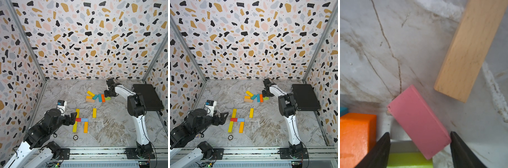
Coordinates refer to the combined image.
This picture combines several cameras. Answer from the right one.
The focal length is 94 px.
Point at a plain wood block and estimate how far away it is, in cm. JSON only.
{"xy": [469, 51], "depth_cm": 7.8}
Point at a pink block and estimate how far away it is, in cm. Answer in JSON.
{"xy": [419, 124], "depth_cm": 8.2}
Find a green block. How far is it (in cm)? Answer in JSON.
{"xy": [408, 160], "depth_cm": 9.1}
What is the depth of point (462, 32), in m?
0.077
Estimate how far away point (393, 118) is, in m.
0.097
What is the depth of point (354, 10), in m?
0.090
